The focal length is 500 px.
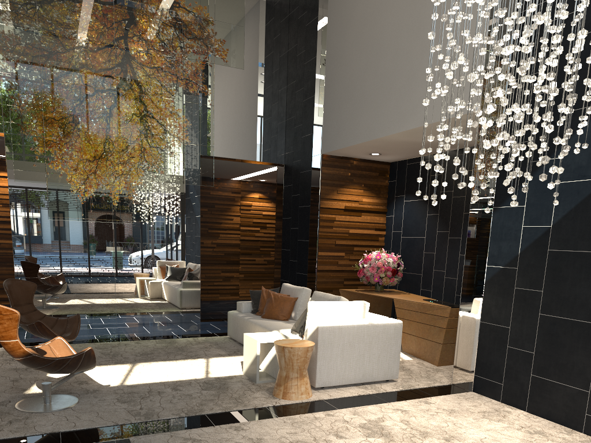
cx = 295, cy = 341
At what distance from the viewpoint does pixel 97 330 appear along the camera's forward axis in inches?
303

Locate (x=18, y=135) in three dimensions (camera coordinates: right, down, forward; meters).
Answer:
(-3.51, -2.60, 6.30)

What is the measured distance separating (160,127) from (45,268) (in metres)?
2.74

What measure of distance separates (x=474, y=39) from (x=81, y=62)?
5.61 metres

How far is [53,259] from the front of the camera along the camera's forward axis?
7.57m

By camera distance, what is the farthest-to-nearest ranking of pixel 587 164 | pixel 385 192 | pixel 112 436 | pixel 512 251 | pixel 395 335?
pixel 385 192
pixel 395 335
pixel 512 251
pixel 587 164
pixel 112 436

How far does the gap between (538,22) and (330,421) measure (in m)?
2.98

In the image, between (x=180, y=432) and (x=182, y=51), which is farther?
(x=182, y=51)

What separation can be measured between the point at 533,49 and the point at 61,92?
554 cm

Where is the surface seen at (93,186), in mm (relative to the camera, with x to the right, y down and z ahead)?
(-2758, -2106, 6785)

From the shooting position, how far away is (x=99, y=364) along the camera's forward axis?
18.5 ft

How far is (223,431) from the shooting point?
3.86m

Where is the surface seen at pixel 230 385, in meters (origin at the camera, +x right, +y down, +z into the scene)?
(-0.66, 0.45, 5.05)

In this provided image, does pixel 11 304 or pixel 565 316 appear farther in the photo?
pixel 11 304

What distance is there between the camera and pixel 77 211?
6.76 meters

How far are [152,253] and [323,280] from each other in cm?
285

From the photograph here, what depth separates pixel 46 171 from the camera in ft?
21.4

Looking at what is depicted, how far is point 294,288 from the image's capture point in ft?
22.2

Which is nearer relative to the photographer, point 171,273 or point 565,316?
point 565,316

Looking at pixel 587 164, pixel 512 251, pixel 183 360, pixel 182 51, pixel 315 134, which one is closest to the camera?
pixel 587 164

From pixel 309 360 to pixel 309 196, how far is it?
4.24 metres

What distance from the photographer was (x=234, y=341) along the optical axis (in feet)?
23.7

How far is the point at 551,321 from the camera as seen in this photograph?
4308mm
